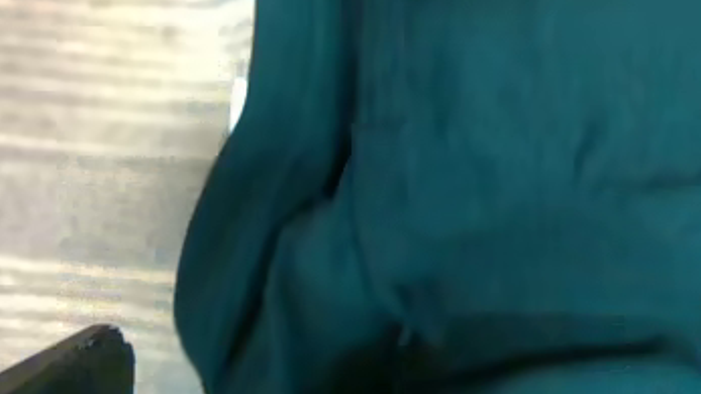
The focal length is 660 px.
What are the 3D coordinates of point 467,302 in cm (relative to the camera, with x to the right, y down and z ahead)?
(4.1, 3.6, 22.7)

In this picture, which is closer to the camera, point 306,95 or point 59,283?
point 306,95

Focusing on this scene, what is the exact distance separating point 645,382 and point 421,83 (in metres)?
0.129

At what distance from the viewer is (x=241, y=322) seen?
234 mm

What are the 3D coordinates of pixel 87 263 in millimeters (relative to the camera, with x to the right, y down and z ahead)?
(-93, 23, 256)

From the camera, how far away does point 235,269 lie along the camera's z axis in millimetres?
233

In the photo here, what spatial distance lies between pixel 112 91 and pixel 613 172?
179mm

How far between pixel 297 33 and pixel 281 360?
108 millimetres

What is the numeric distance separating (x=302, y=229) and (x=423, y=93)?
6.1 cm

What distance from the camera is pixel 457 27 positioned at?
21.0 centimetres

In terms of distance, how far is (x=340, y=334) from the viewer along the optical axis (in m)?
0.231

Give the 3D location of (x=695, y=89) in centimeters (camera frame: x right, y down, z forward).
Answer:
(11.8, -3.6, 20.7)

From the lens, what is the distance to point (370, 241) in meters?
0.225

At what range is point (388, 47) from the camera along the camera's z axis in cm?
20.7

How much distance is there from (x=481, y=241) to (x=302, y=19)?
3.80 inches

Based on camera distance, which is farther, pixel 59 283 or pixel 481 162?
pixel 59 283

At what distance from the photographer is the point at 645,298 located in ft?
0.717

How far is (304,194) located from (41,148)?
100 millimetres

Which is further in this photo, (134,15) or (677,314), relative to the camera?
(134,15)

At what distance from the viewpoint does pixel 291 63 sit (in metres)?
0.222

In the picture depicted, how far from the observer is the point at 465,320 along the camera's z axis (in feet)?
0.748
